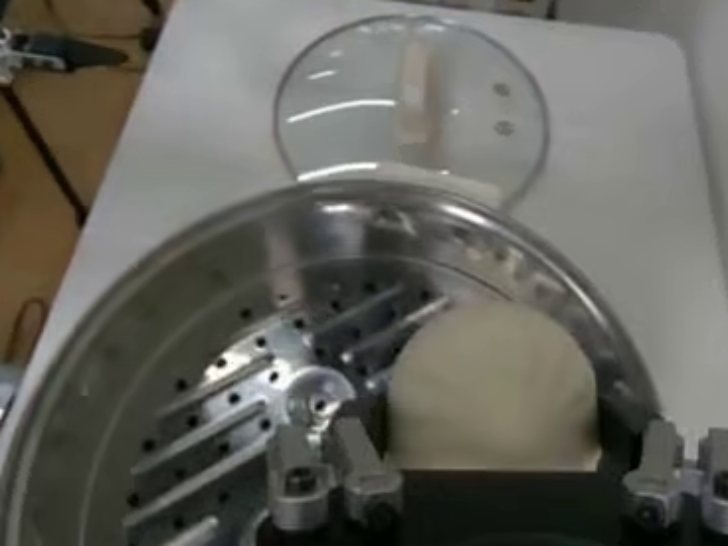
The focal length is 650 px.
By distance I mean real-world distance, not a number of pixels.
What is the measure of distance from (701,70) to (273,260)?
57.4cm

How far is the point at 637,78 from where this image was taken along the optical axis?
0.699m

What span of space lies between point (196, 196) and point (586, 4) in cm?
108.4

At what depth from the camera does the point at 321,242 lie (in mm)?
408

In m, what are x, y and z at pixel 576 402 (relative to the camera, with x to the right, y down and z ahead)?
(0.074, 0.045, 0.216)

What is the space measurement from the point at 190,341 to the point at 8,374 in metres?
0.857

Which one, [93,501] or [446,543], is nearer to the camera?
[446,543]

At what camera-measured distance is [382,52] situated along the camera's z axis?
2.336 ft

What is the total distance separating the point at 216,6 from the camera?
75.2cm

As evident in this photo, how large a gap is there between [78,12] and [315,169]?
1512 millimetres

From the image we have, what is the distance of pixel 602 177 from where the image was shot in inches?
25.04

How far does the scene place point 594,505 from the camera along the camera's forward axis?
0.481 feet

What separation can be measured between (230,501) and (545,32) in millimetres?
617

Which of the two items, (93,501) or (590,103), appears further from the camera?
(590,103)

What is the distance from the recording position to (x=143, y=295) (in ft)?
1.159

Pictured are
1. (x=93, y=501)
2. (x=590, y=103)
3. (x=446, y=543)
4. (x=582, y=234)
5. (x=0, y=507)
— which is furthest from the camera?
(x=590, y=103)

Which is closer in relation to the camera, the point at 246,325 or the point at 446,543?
the point at 446,543

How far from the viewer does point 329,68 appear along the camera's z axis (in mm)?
702

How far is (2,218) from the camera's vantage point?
154.2 centimetres

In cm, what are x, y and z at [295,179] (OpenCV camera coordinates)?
(-6.3, -9.1, 63.8)

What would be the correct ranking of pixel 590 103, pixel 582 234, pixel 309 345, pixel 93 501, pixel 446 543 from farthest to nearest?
pixel 590 103
pixel 582 234
pixel 309 345
pixel 93 501
pixel 446 543

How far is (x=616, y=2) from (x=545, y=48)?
0.502 metres

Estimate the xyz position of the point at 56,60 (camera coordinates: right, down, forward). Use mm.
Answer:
(-172, -121, 393)
